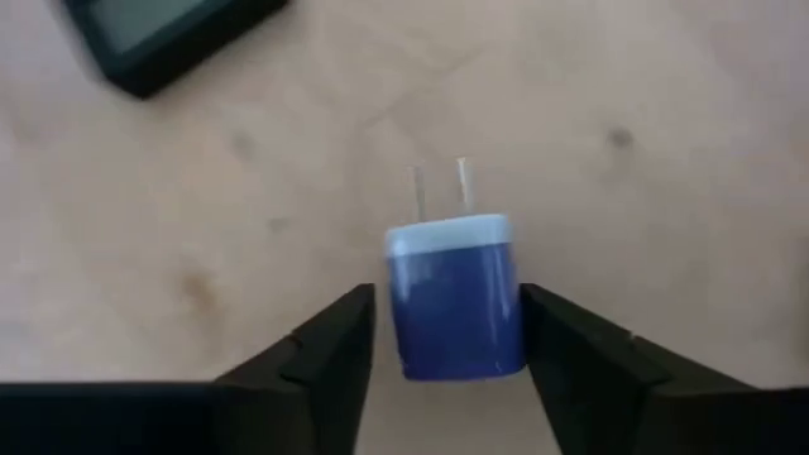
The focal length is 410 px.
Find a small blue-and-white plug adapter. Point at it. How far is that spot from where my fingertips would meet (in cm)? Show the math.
Where the fingertips would meet: pixel (446, 298), depth ≈ 10.9 cm
Small blue-and-white plug adapter: pixel (455, 296), depth ≈ 8.5 cm
Ahead = object depth - fingertip depth = 8.5 - 10.9 = -2.4 cm
Right of the fingertips ≈ 0.0 cm
Down from the fingertips ≈ -0.4 cm
Straight-line distance = sqrt(ahead^2 + right^2 + down^2) = sqrt((-2.4)^2 + 0.0^2 + (-0.4)^2) = 2.4 cm
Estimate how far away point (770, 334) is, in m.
0.103
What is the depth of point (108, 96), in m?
0.135
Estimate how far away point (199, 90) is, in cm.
13.1
